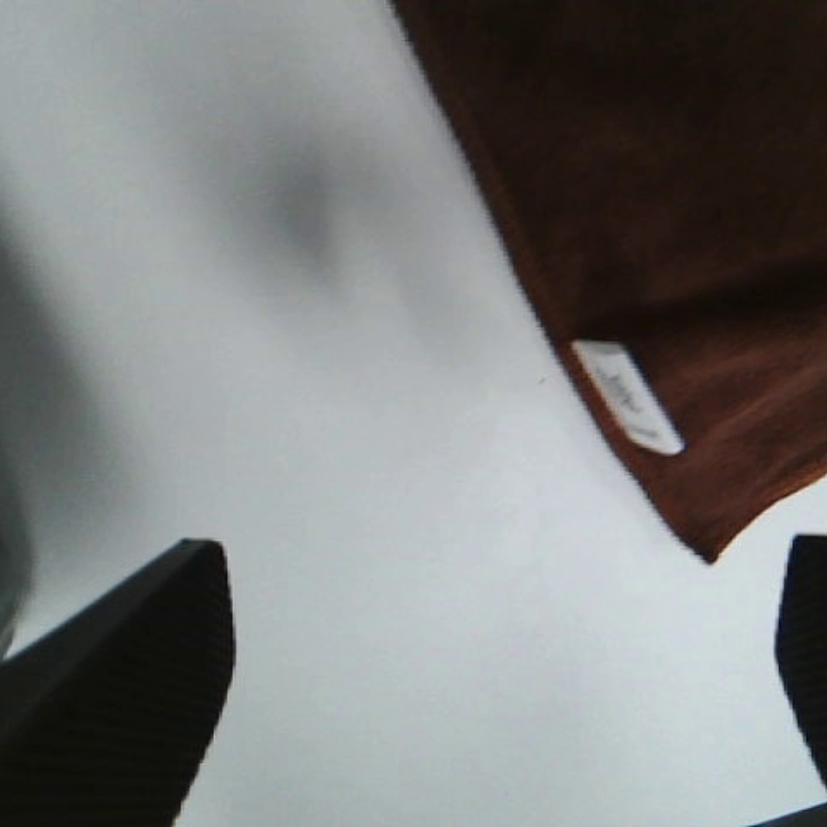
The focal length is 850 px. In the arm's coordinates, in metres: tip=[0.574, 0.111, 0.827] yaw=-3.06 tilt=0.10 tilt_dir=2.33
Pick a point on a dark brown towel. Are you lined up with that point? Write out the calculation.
Dark brown towel: at (789, 198)
Spot straight below the gripper: (475, 337)
Error right in the picture ≈ 0.072 m
Error up in the picture ≈ 0.035 m
Picture right, in the arm's axes = (cos(yaw), sin(yaw)) = (cos(-3.06), sin(-3.06)) = (-0.997, -0.082)
Picture up, in the arm's axes = (-sin(yaw), cos(yaw)) = (0.082, -0.997)
Move = error right × picture right + error up × picture up = 0.072 × (-0.997, -0.082) + 0.035 × (0.082, -0.997) = (-0.069, -0.041) m
Goal = tip + move = (0.574, 0.111) + (-0.069, -0.041) = (0.505, 0.070) m
Length of the move = √((-0.069)² + (-0.041)²) = 0.080 m
Lined up (within 0.02 m)? 0.080 ≥ 0.02, so no
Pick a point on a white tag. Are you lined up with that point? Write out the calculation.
White tag: at (609, 366)
Spot straight below the gripper: (475, 337)
Error right in the picture ≈ 0.033 m
Error up in the picture ≈ -0.005 m
Picture right, in the arm's axes = (cos(yaw), sin(yaw)) = (cos(-3.06), sin(-3.06)) = (-0.997, -0.082)
Picture up, in the arm's axes = (-sin(yaw), cos(yaw)) = (0.082, -0.997)
Move = error right × picture right + error up × picture up = 0.033 × (-0.997, -0.082) + (-0.005) × (0.082, -0.997) = (-0.033, 0.002) m
Goal = tip + move = (0.574, 0.111) + (-0.033, 0.002) = (0.541, 0.113) m
Length of the move = √((-0.033)² + 0.002²) = 0.033 m
Lined up (within 0.02 m)? 0.033 ≥ 0.02, so no
